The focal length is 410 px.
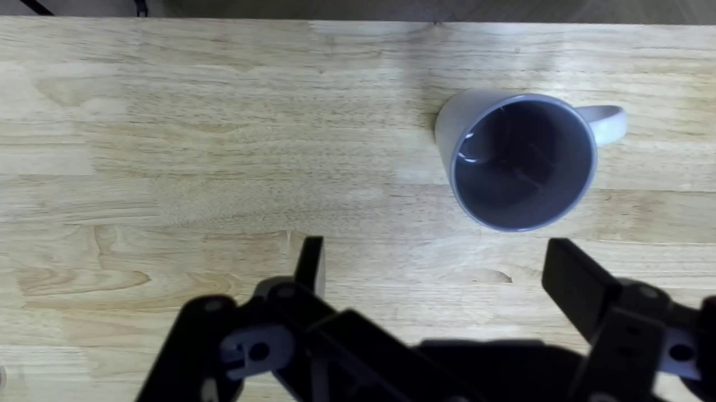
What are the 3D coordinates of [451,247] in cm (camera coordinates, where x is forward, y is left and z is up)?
(40.3, -9.0, -4.3)

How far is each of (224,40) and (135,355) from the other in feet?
1.191

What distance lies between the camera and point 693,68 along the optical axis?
1.107 ft

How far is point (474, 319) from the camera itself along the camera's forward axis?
43.3cm

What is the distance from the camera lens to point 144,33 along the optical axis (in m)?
0.343

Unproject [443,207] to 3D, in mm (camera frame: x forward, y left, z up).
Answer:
(389, -79, -4)

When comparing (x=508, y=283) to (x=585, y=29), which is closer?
(x=585, y=29)

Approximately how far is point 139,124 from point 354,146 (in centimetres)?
19.5

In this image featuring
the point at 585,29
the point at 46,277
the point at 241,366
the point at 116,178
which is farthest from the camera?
the point at 46,277

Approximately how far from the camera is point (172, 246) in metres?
0.413

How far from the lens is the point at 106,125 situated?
37.1 cm

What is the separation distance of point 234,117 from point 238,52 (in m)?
0.055

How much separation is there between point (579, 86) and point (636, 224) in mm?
147

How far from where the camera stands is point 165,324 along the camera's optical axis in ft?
1.473

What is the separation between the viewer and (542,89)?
0.347 meters

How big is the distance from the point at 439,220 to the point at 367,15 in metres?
0.746

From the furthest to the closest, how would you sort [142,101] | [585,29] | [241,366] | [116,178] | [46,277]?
1. [46,277]
2. [116,178]
3. [142,101]
4. [585,29]
5. [241,366]

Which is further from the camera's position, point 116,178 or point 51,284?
point 51,284

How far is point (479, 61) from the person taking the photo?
342 mm

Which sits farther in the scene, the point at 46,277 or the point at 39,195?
the point at 46,277

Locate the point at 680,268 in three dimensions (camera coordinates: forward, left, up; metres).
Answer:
(0.403, -0.314, -0.064)

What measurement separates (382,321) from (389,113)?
220 mm

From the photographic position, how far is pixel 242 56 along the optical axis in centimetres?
34.7
